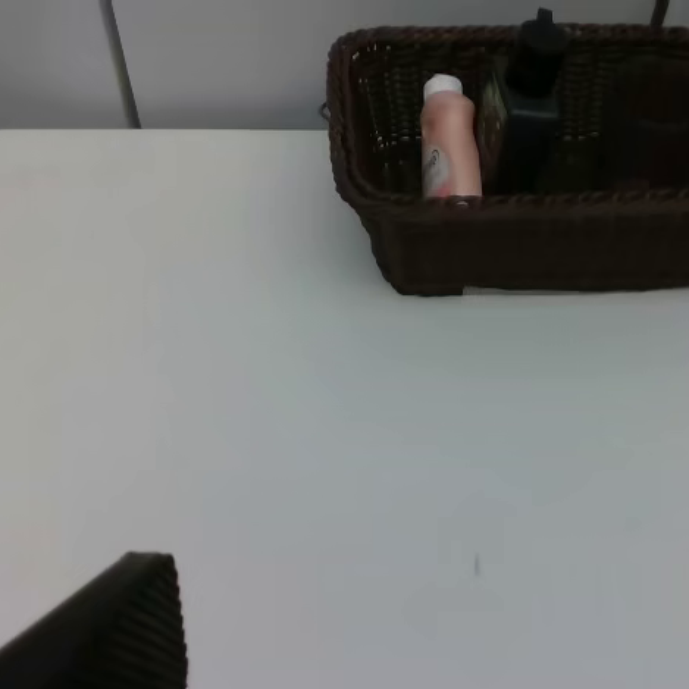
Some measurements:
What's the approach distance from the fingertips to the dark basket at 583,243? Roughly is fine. 17 in.
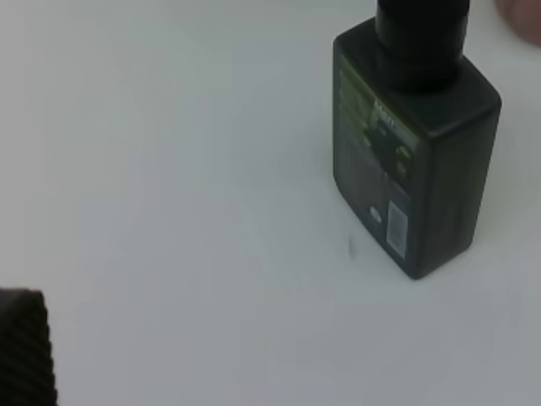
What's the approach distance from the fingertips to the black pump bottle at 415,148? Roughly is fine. 8 in.
